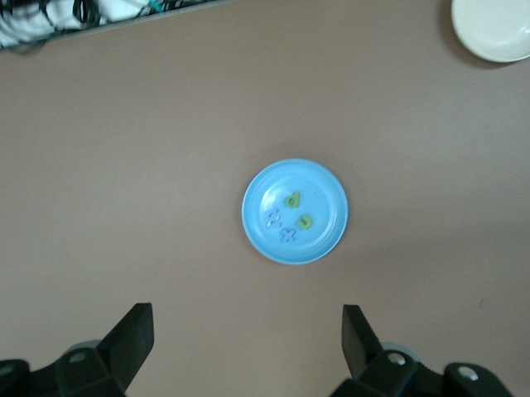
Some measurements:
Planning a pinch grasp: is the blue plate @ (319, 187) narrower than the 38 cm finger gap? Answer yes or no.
yes

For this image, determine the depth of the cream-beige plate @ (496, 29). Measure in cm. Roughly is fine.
around 61 cm

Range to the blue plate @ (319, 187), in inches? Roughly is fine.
around 25 in

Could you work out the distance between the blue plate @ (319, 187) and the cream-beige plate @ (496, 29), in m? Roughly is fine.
around 0.45 m

